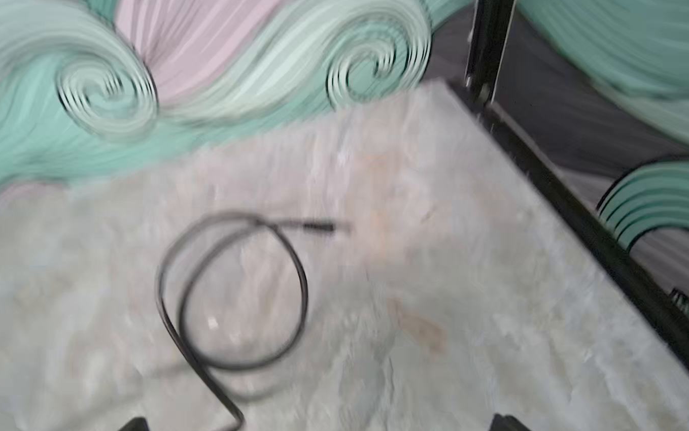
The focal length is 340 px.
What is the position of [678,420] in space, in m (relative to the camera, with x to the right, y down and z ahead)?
(0.196, 0.114, 0.209)

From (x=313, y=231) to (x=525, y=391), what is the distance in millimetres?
201

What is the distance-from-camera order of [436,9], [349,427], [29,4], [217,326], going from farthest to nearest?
[436,9]
[29,4]
[217,326]
[349,427]

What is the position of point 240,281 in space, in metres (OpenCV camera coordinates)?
(-0.094, 0.056, 0.298)

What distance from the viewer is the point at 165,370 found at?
0.253m

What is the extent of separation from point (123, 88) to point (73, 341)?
0.938 feet

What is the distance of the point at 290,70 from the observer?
0.449 m

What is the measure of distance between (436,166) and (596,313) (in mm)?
179

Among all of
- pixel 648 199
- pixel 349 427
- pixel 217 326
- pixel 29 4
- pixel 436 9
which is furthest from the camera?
pixel 436 9

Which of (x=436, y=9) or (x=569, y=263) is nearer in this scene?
(x=569, y=263)

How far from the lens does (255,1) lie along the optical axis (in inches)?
15.45

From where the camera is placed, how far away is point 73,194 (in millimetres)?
403

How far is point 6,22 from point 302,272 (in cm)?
39.8

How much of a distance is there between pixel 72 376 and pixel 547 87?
1.731 ft

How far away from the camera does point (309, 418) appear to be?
224 millimetres

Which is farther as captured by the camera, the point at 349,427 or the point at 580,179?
the point at 580,179

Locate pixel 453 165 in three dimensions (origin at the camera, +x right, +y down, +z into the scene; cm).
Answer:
(11.0, -4.6, 36.3)

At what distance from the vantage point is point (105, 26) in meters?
0.370

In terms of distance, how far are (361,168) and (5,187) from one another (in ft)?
1.612

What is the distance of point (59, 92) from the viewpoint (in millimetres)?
397

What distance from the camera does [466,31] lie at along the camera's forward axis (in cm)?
47.0

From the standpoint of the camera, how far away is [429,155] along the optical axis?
0.375 meters

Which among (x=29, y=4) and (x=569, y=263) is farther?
(x=29, y=4)
